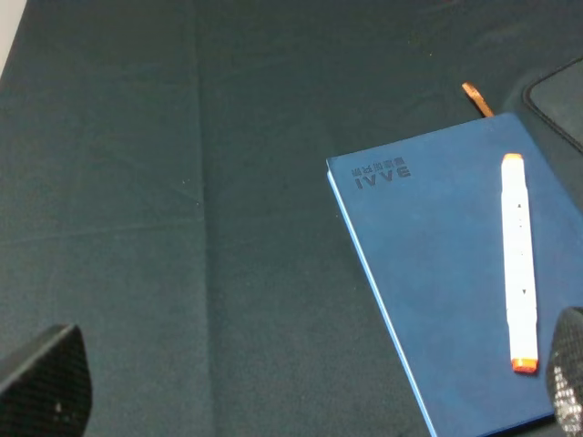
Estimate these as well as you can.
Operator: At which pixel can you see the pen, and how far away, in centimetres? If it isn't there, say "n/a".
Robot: 519,265, 38 cm
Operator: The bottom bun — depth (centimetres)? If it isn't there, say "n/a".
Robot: n/a
